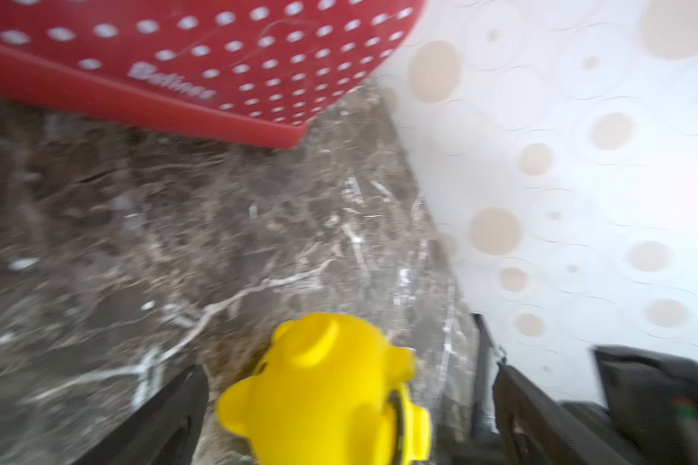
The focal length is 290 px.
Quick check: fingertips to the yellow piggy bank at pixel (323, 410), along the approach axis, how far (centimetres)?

~2.5 cm.

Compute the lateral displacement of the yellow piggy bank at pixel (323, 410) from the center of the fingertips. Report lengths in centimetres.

Left: 1.3 cm.

